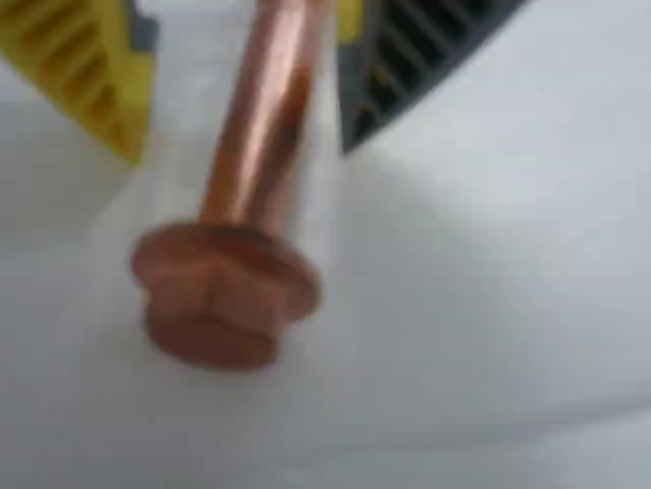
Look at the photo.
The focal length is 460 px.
I want to know how far pixel (90,472) is from the camera. Give it in m. -> 0.15 meters or so.
What is the depth value of pixel (286,343) (m)? -> Approximately 0.13 meters.
What's the 3D distance pixel (286,343) to pixel (90,472) (m)? -> About 0.08 meters apart.
